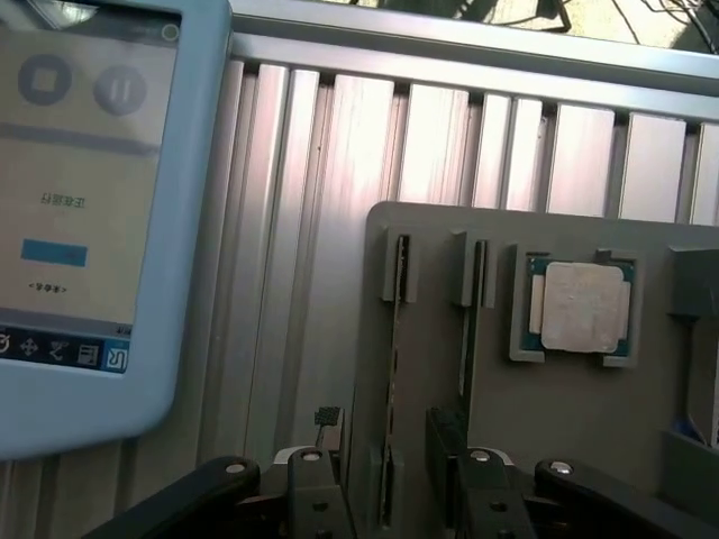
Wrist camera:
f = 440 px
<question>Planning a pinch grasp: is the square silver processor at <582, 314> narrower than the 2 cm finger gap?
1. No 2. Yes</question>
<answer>1</answer>
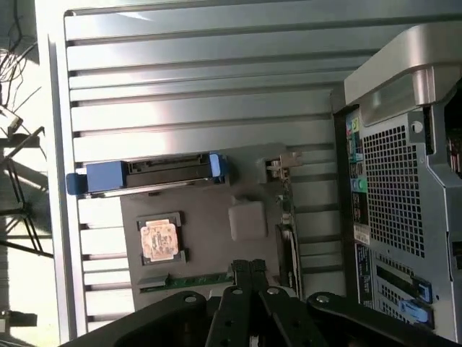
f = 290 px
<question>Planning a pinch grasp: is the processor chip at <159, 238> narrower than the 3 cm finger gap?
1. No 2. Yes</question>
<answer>1</answer>
